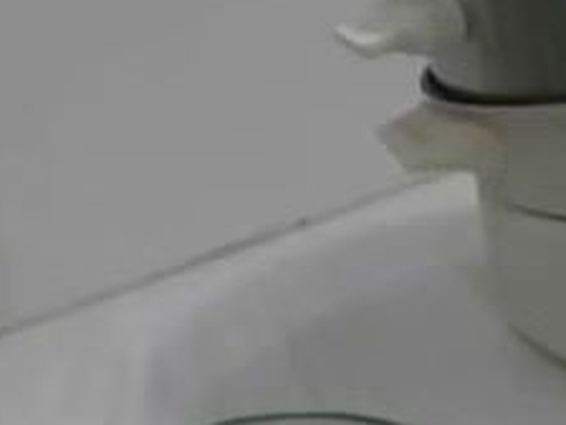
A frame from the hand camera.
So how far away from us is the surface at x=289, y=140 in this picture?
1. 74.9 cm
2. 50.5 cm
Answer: 1.
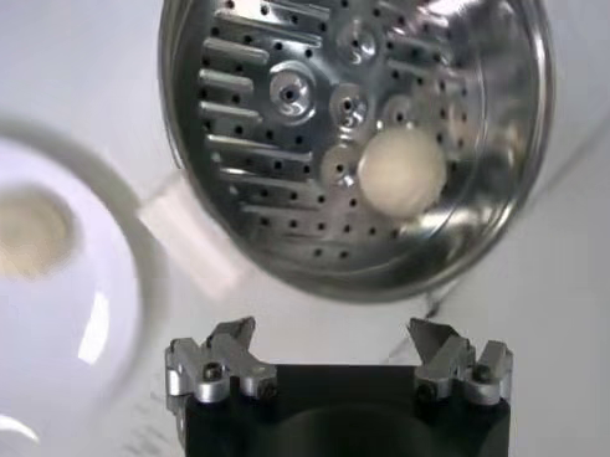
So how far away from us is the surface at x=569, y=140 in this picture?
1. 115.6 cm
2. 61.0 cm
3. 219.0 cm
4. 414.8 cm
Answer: 2.
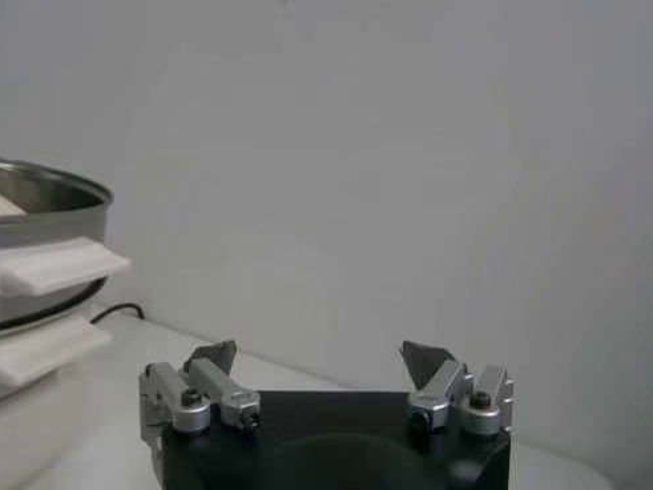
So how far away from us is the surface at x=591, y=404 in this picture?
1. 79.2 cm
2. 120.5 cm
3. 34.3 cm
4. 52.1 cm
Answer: 4.
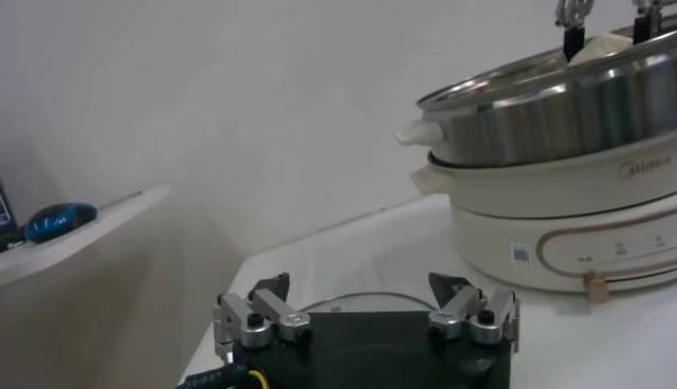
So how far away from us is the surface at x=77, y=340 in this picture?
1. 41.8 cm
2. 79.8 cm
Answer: 2.
